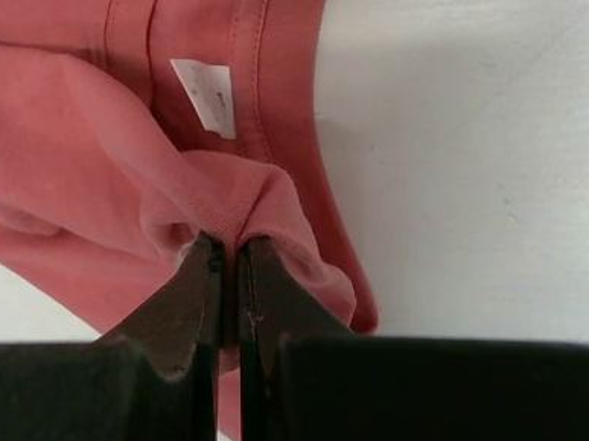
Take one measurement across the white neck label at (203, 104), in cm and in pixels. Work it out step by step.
Physical size ≈ 2.3 cm
Opposite edges: (200, 62), (206, 130)
Size in pixels = √((206 - 200)² + (130 - 62)²) = 68 px
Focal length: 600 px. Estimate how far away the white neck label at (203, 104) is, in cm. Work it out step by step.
Distance = focal length · physical size / size in pixels = 600 · 2.3 / 68 = 20.3 cm
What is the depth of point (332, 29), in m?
0.192
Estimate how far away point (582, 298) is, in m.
0.181
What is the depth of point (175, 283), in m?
0.106
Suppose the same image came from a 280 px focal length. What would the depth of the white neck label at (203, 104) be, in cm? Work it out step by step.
Distance = focal length · physical size / size in pixels = 280 · 2.3 / 68 = 9.5 cm
